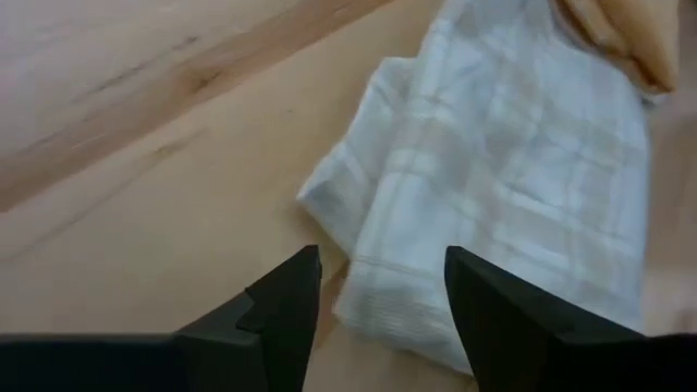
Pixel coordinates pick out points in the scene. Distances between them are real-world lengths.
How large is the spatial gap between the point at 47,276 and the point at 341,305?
0.098 metres

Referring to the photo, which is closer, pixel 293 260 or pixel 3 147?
pixel 293 260

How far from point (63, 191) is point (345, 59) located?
0.459 feet

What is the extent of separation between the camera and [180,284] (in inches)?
5.02

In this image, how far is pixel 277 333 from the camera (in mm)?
61

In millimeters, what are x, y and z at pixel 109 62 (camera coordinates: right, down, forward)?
(-95, -54, 137)

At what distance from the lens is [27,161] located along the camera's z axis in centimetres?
11.7

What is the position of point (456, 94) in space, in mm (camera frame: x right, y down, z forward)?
(51, -51, 169)

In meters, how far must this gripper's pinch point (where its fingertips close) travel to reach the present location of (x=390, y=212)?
0.034

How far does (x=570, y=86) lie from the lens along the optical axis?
0.227 m

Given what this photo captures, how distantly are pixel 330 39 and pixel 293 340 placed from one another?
166 millimetres

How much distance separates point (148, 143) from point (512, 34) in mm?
204

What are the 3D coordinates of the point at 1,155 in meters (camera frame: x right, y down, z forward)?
(-0.115, -0.014, 0.115)

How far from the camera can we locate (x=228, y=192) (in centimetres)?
14.4

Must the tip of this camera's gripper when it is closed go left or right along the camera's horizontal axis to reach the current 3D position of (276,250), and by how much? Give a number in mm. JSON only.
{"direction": "left", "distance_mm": 41}

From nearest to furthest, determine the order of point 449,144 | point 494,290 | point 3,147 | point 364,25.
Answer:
1. point 494,290
2. point 3,147
3. point 449,144
4. point 364,25

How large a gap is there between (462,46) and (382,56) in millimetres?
46

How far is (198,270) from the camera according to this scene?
0.431 feet

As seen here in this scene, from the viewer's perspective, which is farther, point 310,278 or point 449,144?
point 449,144

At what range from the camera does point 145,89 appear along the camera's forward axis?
0.460 feet

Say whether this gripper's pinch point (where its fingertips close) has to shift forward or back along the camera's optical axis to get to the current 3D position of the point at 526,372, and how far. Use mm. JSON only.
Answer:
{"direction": "back", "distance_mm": 46}

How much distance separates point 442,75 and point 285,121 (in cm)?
7.7

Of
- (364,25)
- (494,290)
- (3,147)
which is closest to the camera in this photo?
(494,290)

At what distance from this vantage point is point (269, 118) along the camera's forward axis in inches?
6.36

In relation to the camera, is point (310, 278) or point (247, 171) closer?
point (310, 278)

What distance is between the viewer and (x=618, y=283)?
0.194 m

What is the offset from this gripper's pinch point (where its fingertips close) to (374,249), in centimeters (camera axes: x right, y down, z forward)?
(-0.2, 0.0, 2.5)
